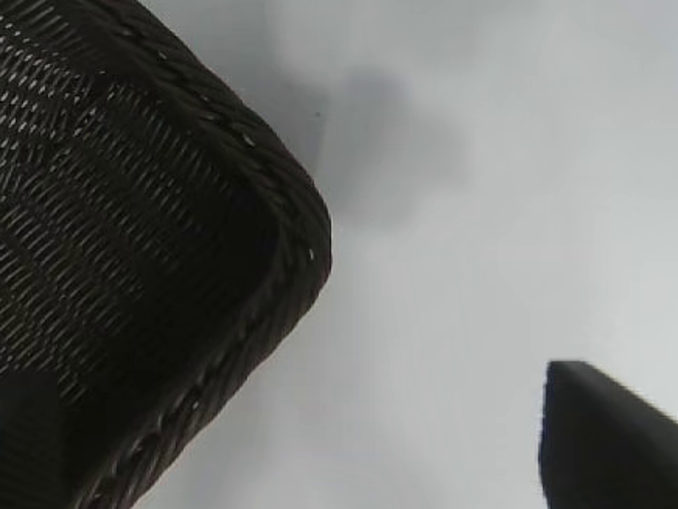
Compute the norm of the vector from point (151, 332) to point (286, 365). Measure in millimeters. roughly 65 millimeters
From where this photo was taken, how far away is point (540, 139) in millimeters? roughly 337 millimeters
Report the point-to-point distance between point (100, 287) and point (230, 459). Measure in millimeters. roughly 100 millimeters
What depth would a depth sensor at the camera report for point (86, 87) in millimeters? roughly 378 millimeters
